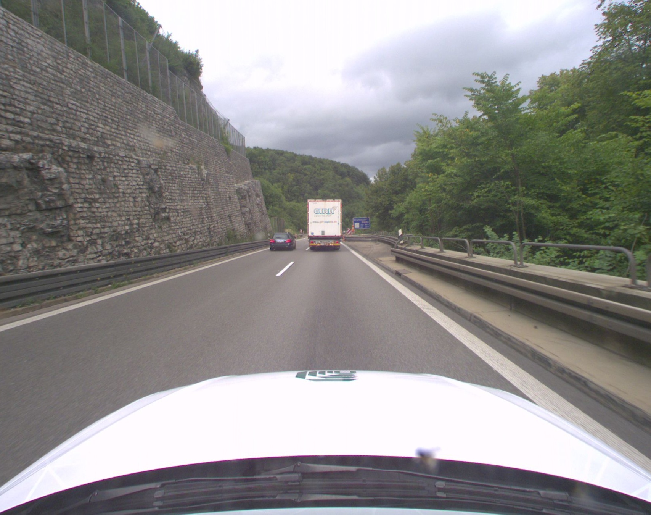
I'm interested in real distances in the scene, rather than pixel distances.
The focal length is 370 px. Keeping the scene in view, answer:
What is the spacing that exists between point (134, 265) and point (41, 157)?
13.0ft

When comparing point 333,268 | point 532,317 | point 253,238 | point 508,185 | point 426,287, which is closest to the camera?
point 532,317

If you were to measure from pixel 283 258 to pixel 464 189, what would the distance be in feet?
33.5

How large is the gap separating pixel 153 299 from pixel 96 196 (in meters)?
5.24

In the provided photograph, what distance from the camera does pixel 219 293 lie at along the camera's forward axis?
9254mm

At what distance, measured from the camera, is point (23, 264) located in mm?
8301

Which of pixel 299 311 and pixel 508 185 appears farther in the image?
pixel 508 185

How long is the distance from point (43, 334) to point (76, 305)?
258 centimetres

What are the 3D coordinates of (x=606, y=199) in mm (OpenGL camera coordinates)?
(10645, 2210, -14057)

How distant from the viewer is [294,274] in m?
13.3

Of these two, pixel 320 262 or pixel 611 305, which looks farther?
pixel 320 262

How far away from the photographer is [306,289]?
9845 millimetres

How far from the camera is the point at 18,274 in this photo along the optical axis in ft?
26.8

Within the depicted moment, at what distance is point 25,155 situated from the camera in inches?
344

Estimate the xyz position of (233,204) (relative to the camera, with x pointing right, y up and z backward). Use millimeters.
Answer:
(-7856, 4514, -31176)

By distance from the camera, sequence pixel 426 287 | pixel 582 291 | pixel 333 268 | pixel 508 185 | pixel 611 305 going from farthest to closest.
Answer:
pixel 508 185 → pixel 333 268 → pixel 426 287 → pixel 582 291 → pixel 611 305

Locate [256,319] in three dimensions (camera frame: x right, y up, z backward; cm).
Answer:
(-122, -105, -659)

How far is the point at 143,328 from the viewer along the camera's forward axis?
6001mm

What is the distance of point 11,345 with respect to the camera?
5.28 metres

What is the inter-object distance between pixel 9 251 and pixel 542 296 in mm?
10255

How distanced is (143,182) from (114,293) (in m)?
6.84

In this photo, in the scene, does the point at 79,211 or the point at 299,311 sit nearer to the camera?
the point at 299,311

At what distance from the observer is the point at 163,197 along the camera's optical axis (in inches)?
652
